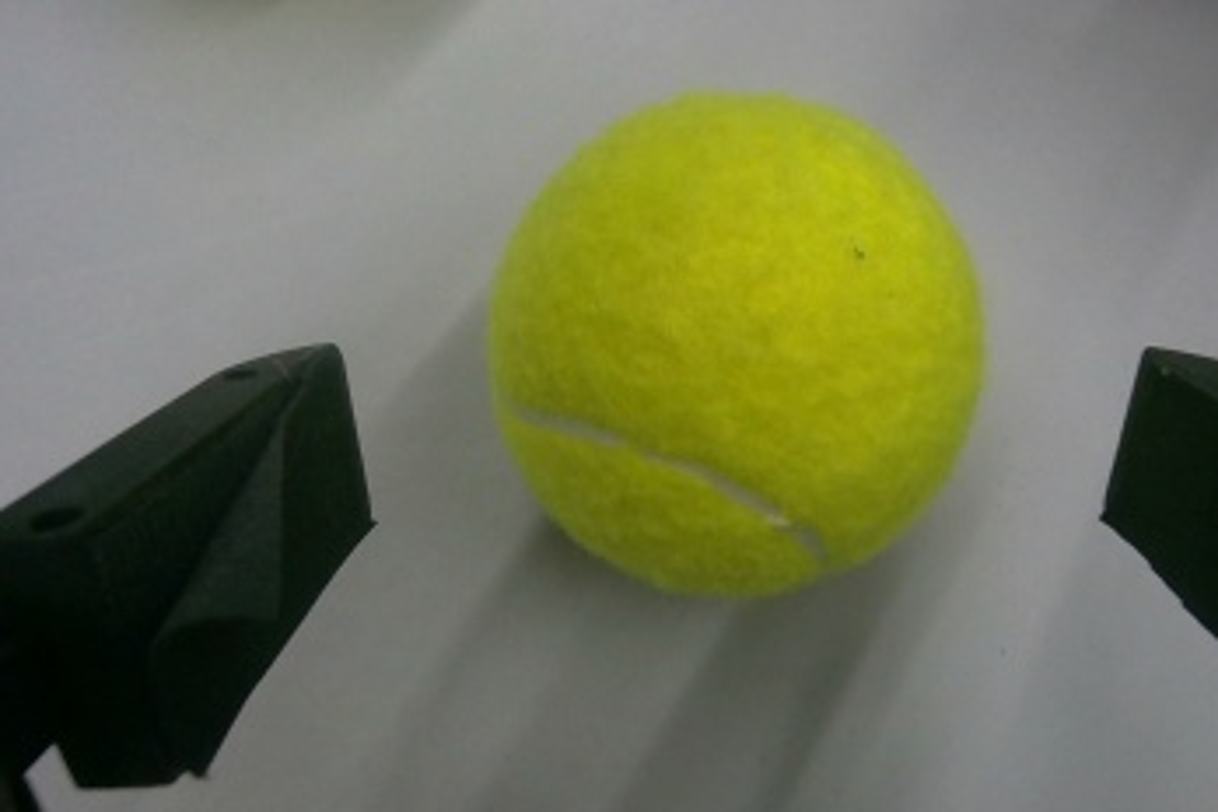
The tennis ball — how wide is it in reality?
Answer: 58 millimeters
